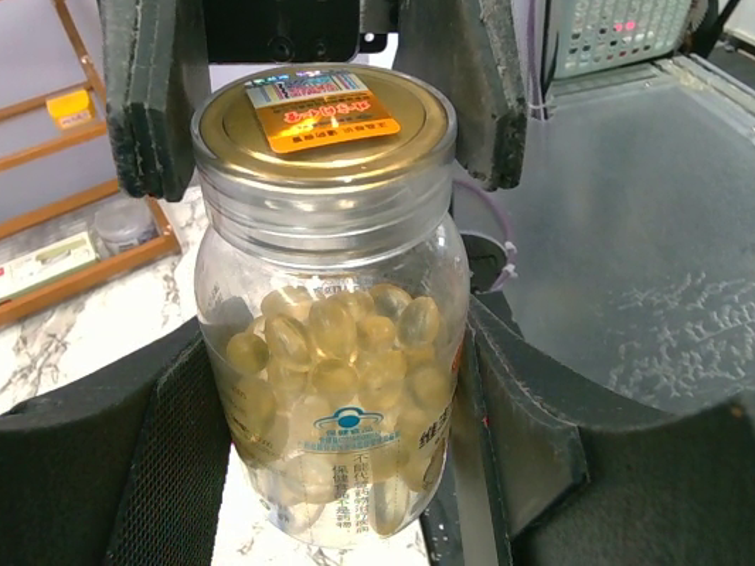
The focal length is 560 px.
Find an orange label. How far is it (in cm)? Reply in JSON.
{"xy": [308, 109], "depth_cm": 8.2}
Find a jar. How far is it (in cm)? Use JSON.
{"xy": [330, 279], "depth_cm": 8.2}
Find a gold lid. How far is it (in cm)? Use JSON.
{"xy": [230, 137], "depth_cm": 7.7}
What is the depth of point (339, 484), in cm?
10.5
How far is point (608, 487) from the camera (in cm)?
5.2
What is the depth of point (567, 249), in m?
0.574
